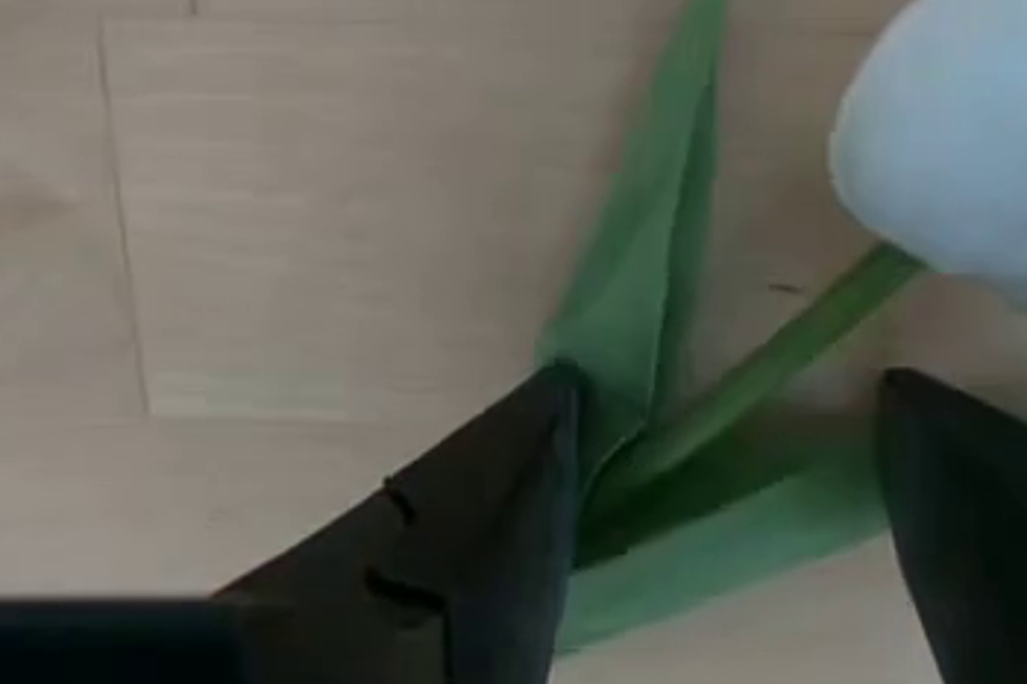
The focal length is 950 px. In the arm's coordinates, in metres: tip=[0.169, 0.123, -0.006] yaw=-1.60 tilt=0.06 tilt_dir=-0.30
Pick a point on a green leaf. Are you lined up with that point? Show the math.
Green leaf: pixel (617, 327)
Spot straight below the gripper: (723, 404)
Offset right in the picture ≈ -0.012 m
Offset up in the picture ≈ 0.010 m
Picture right, in the arm's axes = (cos(yaw), sin(yaw)) = (cos(-1.60), sin(-1.60)) = (-0.029, -1.000)
Picture up, in the arm's axes = (-sin(yaw), cos(yaw)) = (1.000, -0.029)
Move = offset right × picture right + offset up × picture up = -0.012 × (-0.029, -1.000) + 0.010 × (1.000, -0.029) = (0.010, 0.012) m
Goal = tip + move = (0.169, 0.123) + (0.010, 0.012) = (0.179, 0.135) m
Distance to move = √(0.010² + 0.012²) = 0.016 m
Lined up (within 0.02 m)? 0.016 < 0.02, so yes
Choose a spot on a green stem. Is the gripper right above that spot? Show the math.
Green stem: pixel (793, 353)
Spot straight below the gripper: (723, 404)
Offset right in the picture ≈ 0.008 m
Offset up in the picture ≈ 0.006 m
Picture right, in the arm's axes = (cos(yaw), sin(yaw)) = (cos(-1.60), sin(-1.60)) = (-0.029, -1.000)
Picture up, in the arm's axes = (-sin(yaw), cos(yaw)) = (1.000, -0.029)
Move = offset right × picture right + offset up × picture up = 0.008 × (-0.029, -1.000) + 0.006 × (1.000, -0.029) = (0.006, -0.008) m
Goal = tip + move = (0.169, 0.123) + (0.006, -0.008) = (0.175, 0.115) m
Distance to move = √(0.006² + (-0.008)²) = 0.010 m
Lined up (within 0.02 m)? 0.010 < 0.02, so yes
